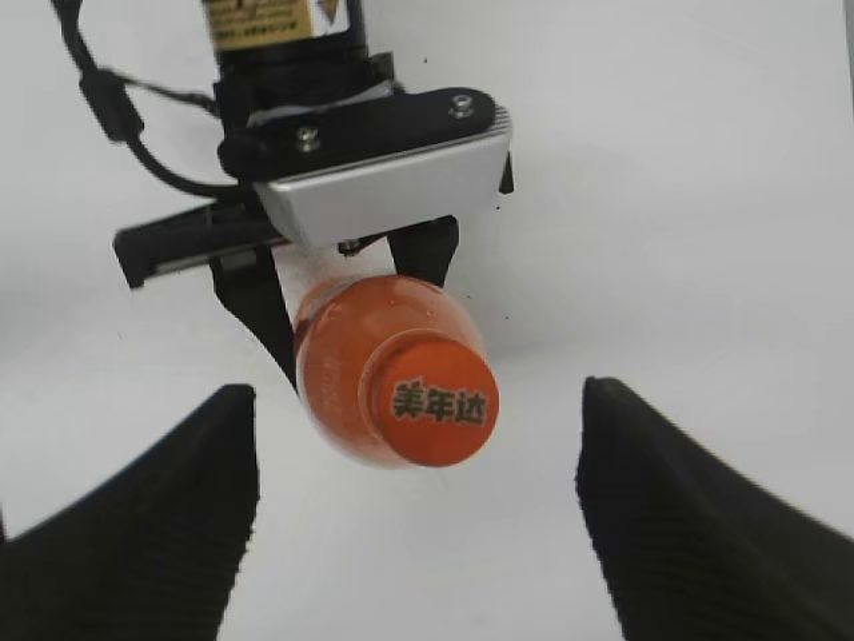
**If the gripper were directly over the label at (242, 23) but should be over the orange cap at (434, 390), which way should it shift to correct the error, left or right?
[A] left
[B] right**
[B]

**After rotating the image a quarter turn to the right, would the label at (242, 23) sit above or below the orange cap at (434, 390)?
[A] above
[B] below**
[A]

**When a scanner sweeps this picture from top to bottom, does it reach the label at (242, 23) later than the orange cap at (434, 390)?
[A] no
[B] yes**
[A]

